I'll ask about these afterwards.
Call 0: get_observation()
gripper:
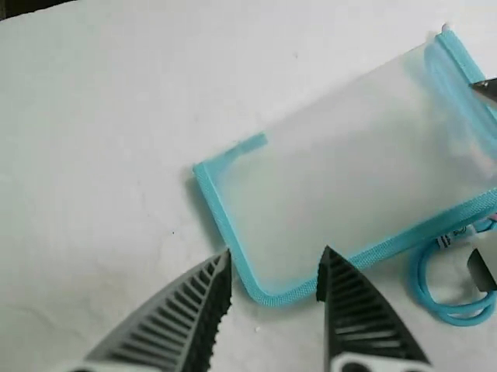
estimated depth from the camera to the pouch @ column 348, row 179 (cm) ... 27.4
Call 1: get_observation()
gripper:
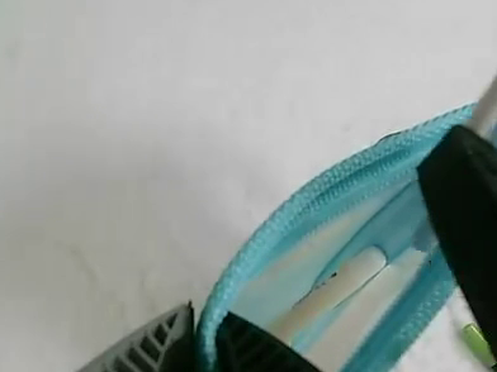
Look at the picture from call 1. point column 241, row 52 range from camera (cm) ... 41.2
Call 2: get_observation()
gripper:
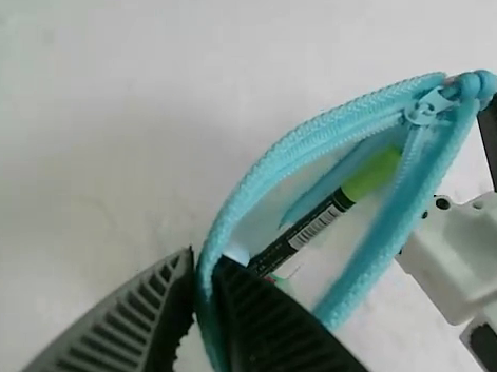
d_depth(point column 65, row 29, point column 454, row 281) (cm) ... 20.7
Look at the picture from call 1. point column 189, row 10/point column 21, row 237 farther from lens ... point column 189, row 10
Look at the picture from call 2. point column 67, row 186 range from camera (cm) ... 34.7
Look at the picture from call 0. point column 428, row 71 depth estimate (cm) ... 29.8
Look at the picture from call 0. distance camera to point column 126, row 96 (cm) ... 31.6
